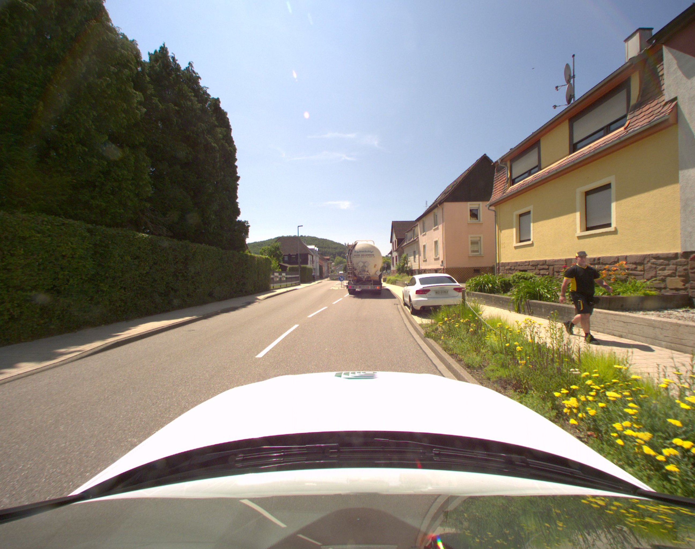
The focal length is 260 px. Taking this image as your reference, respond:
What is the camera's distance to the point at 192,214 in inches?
481

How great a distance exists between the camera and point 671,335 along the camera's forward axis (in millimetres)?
4386

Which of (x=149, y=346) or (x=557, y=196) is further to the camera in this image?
(x=557, y=196)

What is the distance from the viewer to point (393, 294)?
2019cm

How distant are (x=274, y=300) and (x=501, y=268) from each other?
42.7 feet

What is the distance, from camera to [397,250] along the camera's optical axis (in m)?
43.7

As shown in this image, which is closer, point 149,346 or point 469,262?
point 149,346

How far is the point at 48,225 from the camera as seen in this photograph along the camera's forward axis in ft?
20.2

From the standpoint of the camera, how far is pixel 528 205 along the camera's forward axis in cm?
1199

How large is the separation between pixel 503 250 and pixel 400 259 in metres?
29.8

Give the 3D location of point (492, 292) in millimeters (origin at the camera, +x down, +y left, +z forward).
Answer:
(888, -6475, 12028)

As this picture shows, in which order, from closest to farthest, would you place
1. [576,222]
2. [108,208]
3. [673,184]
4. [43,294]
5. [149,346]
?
[149,346] < [43,294] < [673,184] < [108,208] < [576,222]

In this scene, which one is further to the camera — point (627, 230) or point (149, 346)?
point (627, 230)

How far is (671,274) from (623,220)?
201 centimetres

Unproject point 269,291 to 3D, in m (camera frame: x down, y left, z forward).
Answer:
(1.54, 7.10, 22.19)

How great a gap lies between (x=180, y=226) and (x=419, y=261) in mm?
25022

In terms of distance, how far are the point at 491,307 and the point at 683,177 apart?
5.65 m

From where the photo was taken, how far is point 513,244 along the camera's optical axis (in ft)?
42.9

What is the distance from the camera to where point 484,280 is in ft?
38.8

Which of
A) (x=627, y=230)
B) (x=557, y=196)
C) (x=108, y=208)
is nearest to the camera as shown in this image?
(x=627, y=230)

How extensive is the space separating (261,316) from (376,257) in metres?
9.71

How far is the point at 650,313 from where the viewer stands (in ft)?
18.6

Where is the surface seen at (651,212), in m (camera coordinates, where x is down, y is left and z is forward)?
(-1.61, -8.16, 7.09)
